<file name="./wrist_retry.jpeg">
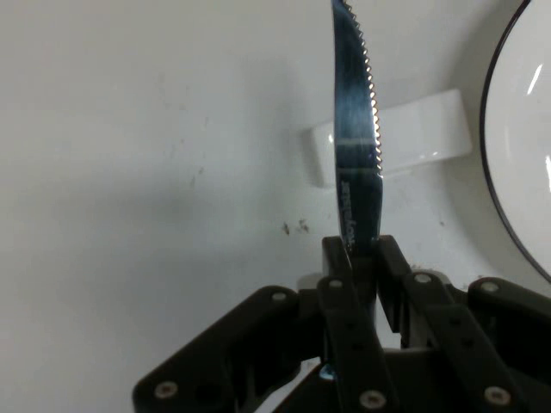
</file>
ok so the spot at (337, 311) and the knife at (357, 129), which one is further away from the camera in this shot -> the knife at (357, 129)
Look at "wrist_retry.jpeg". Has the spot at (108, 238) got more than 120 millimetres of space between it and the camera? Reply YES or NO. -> YES
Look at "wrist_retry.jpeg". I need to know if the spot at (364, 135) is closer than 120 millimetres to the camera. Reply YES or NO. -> NO
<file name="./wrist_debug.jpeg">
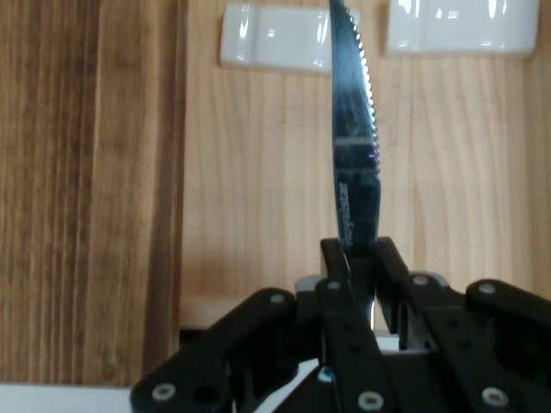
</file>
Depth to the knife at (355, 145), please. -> 177 millimetres
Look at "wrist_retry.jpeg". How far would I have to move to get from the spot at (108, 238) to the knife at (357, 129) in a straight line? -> 170 millimetres
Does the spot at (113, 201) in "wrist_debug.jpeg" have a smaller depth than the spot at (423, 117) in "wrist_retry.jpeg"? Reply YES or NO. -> NO
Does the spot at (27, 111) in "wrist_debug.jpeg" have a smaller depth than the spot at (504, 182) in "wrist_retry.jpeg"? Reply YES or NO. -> NO
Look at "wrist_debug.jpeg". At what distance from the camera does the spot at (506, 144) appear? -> 382 millimetres
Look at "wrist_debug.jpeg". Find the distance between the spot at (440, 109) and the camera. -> 387 millimetres
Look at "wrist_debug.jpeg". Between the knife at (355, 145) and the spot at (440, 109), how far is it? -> 235 millimetres
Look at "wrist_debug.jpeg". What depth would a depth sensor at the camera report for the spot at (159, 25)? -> 306 millimetres
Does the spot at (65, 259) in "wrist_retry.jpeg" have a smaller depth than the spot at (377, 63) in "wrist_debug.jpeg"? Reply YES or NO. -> YES
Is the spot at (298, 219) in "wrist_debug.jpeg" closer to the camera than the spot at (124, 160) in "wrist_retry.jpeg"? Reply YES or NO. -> NO
